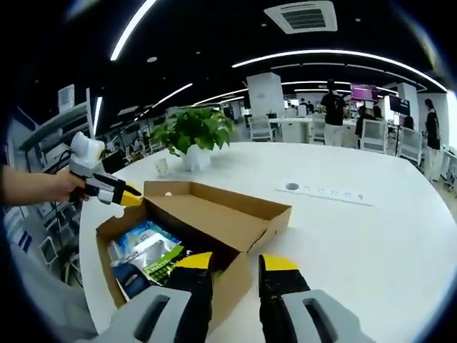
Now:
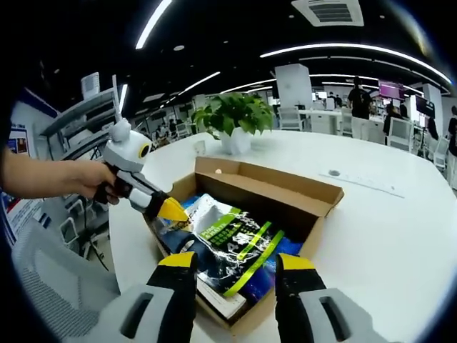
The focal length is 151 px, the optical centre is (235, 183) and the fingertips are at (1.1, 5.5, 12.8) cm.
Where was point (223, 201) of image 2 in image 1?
[169, 228]
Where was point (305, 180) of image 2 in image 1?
[252, 200]
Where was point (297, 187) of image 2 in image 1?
[244, 208]
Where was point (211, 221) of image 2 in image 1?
[155, 255]
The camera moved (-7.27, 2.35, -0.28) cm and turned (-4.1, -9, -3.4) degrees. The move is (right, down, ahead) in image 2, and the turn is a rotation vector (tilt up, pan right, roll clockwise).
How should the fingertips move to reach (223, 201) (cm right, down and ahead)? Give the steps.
Same point in image 1: (169, 228)
Lens distortion: too large to triangulate
Estimated depth ≈ 29.7 cm
Right of the camera = (x - centre x) · depth / focal length = (223 - 235) · 29.7 / 151 = -2.4 cm
Down from the camera = (y - centre y) · depth / focal length = (201 - 183) · 29.7 / 151 = 3.5 cm
From the fingertips = (right, down, depth) - fingertips = (-2.4, 3.5, 29.7) - (1.1, 5.5, 12.8) = (-3.5, -2.0, 16.9) cm
Between the fingers? no
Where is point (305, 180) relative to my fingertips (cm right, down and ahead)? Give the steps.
Same point in image 1: (252, 200)
Lens distortion: too large to triangulate
Estimated depth ≈ 31.0 cm
Right of the camera ≈ 15.6 cm
Down from the camera ≈ -0.7 cm
From the fingertips = (right, down, depth) - fingertips = (15.6, -0.7, 31.0) - (1.1, 5.5, 12.8) = (14.5, -6.2, 18.2) cm
Between the fingers? no
